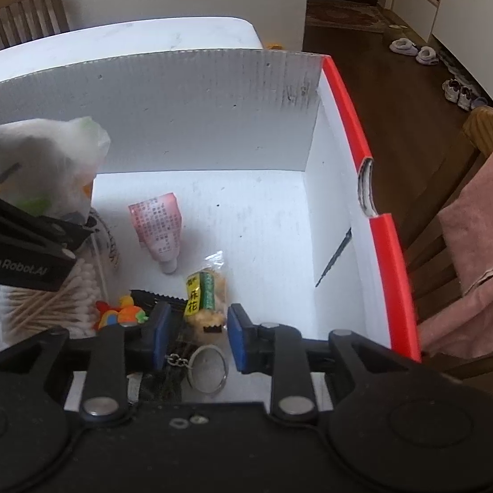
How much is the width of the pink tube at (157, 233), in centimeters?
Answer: Roughly 2.7 cm.
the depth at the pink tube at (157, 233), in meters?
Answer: Roughly 0.197 m.
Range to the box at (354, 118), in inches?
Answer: Roughly 5.4 in.
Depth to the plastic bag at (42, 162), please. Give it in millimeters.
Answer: Roughly 151 mm.
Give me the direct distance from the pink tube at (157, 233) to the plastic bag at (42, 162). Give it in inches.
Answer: Roughly 3.1 in.
